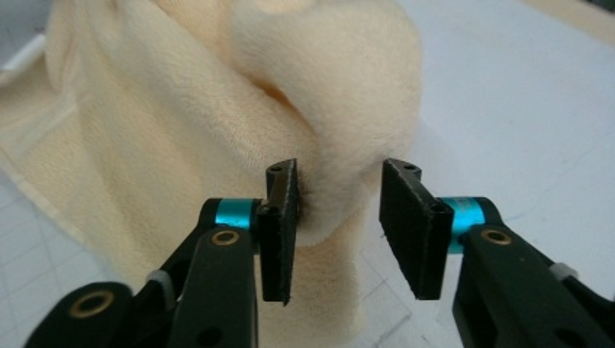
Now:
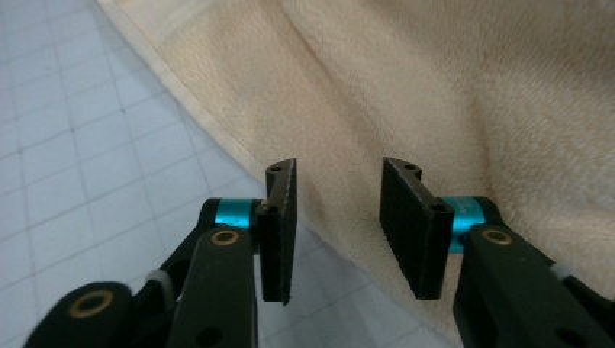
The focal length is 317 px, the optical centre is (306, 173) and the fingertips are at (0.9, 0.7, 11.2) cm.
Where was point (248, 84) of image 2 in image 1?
[83, 183]
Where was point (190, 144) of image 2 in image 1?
[40, 233]
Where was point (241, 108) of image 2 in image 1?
[77, 201]
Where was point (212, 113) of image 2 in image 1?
[58, 207]
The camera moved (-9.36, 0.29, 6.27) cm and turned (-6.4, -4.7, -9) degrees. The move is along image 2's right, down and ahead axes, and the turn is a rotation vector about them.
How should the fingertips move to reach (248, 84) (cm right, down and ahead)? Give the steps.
Match in image 1: (83, 183)
Lens distortion: small
With the camera's turn undone = (83, 183) rotated by (6.4, 4.7, 9) degrees = (122, 116)
Disparity in x = 122 - 248 = -126 px
Pixels from centre = 122 - 306 = -184 px
Depth = (focal length * move right - pixels from centre * move ahead) / disparity = (317 * (-9.36) - (-184) * 6.27) / (-126) = (-2967.12 - (-1153.68)) / (-126) = -1813.44 / (-126) = 14.4 cm
Right of the camera = (x - centre x) * depth / focal length = (248 - 306) * 14.4 / 317 = -2.6 cm
Down from the camera = (y - centre y) * depth / focal length = (84 - 173) * 14.4 / 317 = -4.0 cm
From the fingertips = (right, down, depth) - fingertips = (-2.6, -4.0, 14.4) - (0.9, 0.7, 11.2) = (-3.5, -4.7, 3.2) cm
Would the fingertips close on that exact spot? no
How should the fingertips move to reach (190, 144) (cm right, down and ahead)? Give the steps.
Match in image 1: (40, 233)
Lens distortion: small
With the camera's turn undone = (40, 233) rotated by (6.4, 4.7, 9) degrees = (80, 157)
Disparity in x = 80 - 190 = -110 px
Pixels from centre = 80 - 306 = -226 px
Depth = (focal length * move right - pixels from centre * move ahead) / disparity = (317 * (-9.36) - (-226) * 6.27) / (-110) = (-2967.12 - (-1417.02)) / (-110) = -1550.1 / (-110) = 14.1 cm
Right of the camera = (x - centre x) * depth / focal length = (190 - 306) * 14.1 / 317 = -5.2 cm
Down from the camera = (y - centre y) * depth / focal length = (144 - 173) * 14.1 / 317 = -1.3 cm
From the fingertips = (right, down, depth) - fingertips = (-5.2, -1.3, 14.1) - (0.9, 0.7, 11.2) = (-6.1, -2.0, 2.9) cm
Would the fingertips close on that exact spot? no
